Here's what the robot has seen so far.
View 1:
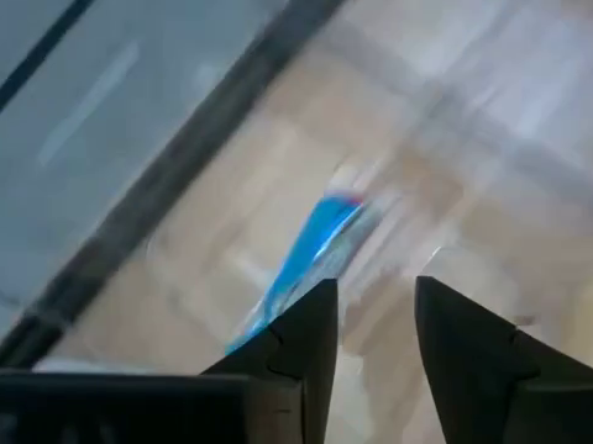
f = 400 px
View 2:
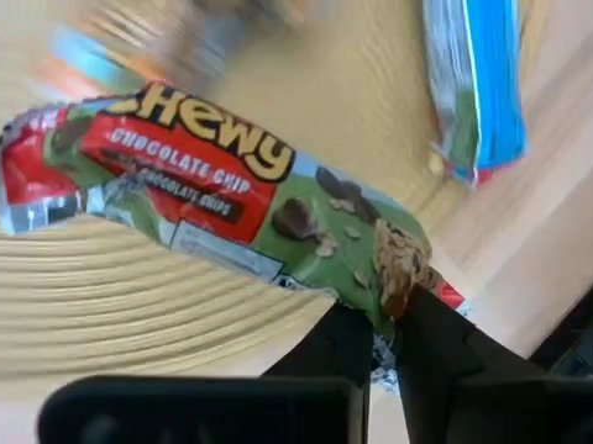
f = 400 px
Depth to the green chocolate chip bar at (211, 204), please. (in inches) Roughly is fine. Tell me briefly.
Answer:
Its depth is about 3 inches.
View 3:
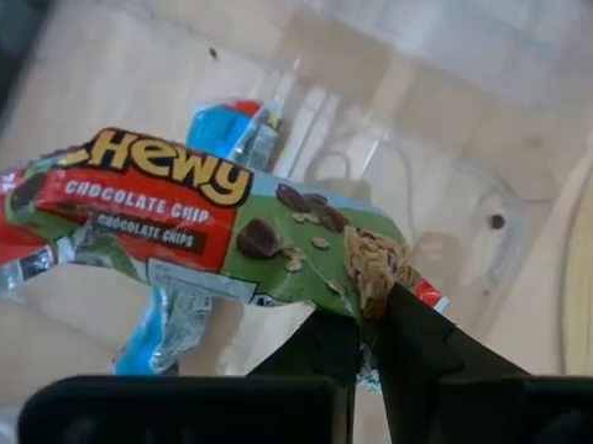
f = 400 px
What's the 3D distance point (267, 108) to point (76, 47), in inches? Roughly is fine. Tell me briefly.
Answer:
It's about 4 inches.
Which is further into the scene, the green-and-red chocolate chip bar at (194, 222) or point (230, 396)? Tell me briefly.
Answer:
My answer is the green-and-red chocolate chip bar at (194, 222).
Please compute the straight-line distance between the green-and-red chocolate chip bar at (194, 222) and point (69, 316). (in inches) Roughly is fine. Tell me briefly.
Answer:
Looks like 6 inches.
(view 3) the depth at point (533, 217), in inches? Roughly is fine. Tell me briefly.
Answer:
That's 7 inches.
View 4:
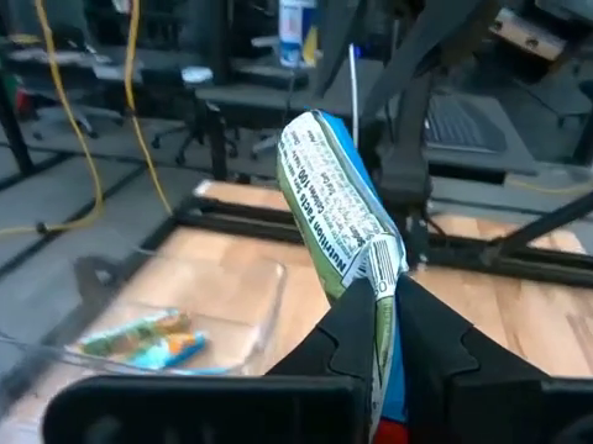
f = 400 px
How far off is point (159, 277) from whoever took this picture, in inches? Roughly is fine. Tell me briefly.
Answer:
Its depth is about 24 inches.
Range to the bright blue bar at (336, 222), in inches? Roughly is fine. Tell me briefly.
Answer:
Depth: 5 inches.
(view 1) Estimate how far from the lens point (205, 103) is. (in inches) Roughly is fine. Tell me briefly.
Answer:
11 inches, roughly.
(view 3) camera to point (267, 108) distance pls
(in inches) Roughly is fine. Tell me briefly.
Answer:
Roughly 7 inches.
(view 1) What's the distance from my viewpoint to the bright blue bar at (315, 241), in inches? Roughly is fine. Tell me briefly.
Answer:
The depth is 9 inches.
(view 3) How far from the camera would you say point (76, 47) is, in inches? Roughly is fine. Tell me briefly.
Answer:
7 inches.
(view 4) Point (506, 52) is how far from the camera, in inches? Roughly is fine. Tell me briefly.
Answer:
About 8 inches from the camera.
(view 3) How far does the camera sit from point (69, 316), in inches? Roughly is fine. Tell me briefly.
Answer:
About 7 inches.
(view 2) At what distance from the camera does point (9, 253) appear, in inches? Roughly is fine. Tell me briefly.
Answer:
Somewhere near 5 inches.
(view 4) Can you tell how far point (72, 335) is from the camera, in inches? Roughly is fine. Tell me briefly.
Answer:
It's about 19 inches away.
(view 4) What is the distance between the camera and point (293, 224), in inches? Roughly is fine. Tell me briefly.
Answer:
Looks like 28 inches.
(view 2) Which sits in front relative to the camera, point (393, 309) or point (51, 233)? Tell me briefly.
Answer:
Pretty sure it's point (393, 309).
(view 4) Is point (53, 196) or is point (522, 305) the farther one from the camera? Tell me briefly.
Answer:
I'd go with point (53, 196).
